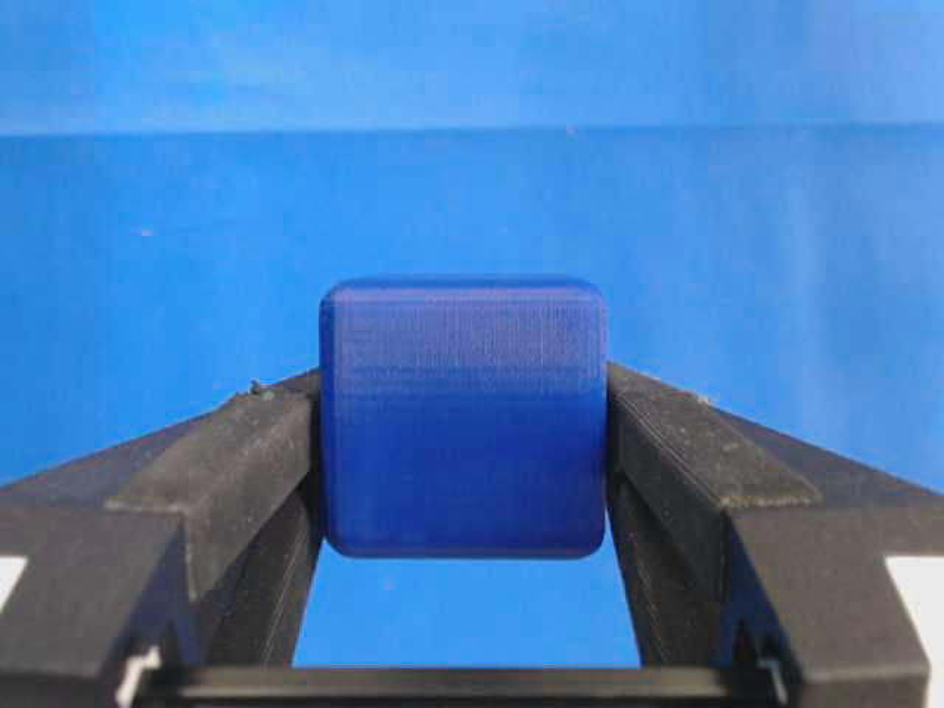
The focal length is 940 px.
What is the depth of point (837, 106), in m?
0.359
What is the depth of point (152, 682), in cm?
8.9
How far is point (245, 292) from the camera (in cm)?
36.0
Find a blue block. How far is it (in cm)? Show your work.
Position in the image: (463, 416)
Edge pixels: (320, 418), (606, 418)
Size in the image = 606 - 320 = 286 px
Physical size ≈ 4.2 cm
Distance = focal length × physical size / size in the image = 940 × 4.2 / 286 = 13.8 cm
